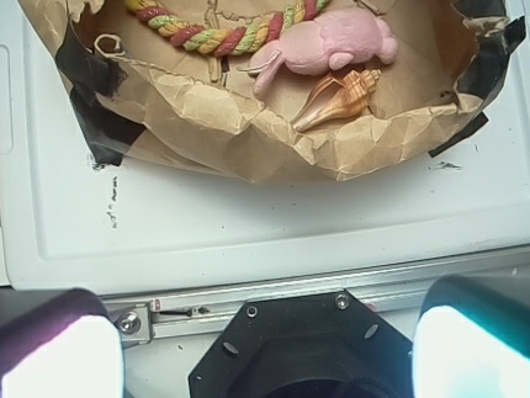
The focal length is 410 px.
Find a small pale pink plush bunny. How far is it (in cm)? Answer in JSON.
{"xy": [328, 43], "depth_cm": 25.8}
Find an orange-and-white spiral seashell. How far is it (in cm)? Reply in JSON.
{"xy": [339, 99], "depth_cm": 27.0}
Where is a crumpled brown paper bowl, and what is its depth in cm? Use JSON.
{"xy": [249, 147], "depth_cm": 18.9}
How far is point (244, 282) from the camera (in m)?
0.282
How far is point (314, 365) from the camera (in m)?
0.206
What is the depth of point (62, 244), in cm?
28.5
